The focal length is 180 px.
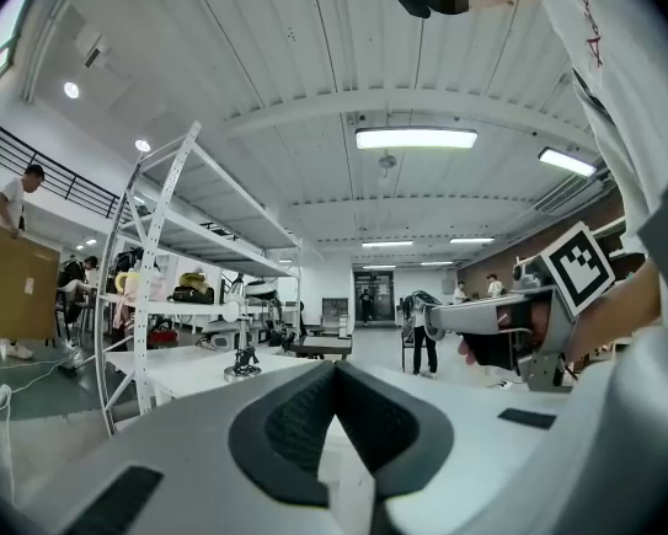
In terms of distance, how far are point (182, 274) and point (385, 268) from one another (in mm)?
4740

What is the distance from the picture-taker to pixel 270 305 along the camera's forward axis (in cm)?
160.2

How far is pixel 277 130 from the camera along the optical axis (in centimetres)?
170.1

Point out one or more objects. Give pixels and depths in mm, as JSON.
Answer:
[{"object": "small dark lamp", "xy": [242, 353], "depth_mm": 629}]

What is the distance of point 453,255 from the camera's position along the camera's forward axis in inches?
187.78

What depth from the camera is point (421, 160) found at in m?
2.109

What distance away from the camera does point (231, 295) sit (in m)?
0.516

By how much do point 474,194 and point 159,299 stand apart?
4141mm

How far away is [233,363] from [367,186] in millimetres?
2791

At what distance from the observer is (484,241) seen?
3.834m

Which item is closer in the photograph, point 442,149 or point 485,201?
point 442,149

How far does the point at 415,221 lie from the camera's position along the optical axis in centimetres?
386.4

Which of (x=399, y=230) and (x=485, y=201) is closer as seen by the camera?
(x=485, y=201)

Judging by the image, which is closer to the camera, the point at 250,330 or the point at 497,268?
the point at 250,330

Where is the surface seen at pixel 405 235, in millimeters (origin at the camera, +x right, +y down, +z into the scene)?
(1862, -833, 4646)

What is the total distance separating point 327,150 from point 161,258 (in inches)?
182.60

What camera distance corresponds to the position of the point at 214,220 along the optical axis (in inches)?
63.84

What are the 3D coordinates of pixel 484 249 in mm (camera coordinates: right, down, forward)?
(4341, -523, 4546)
